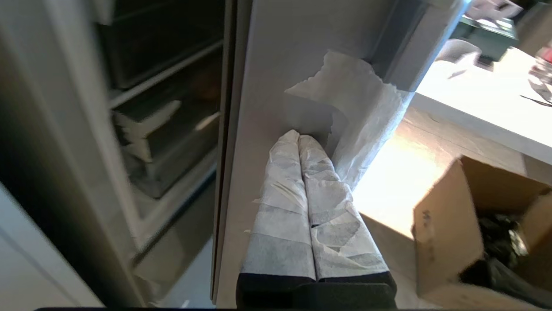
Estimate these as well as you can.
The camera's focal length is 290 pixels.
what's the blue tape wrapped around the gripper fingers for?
Can't tell, but the wrap is whitish, not blue.
What depth does the camera see the surface at 534,110 at? No need to be exact.
Approx. 72 cm
closer to camera: the surface at 102,46 or the open cardboard box at 450,236?
The surface at 102,46
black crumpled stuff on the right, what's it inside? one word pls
box
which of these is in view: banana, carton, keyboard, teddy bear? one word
carton
what is distance between the surface at 390,152 and the surface at 403,205
No need to be exact.
Approx. 39 cm
Taking depth into account, what's the distance between the surface at 186,11 and the open cardboard box at 450,236? No need to be exact.
Approx. 123 cm
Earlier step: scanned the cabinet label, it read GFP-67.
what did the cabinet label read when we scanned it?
GFP-67
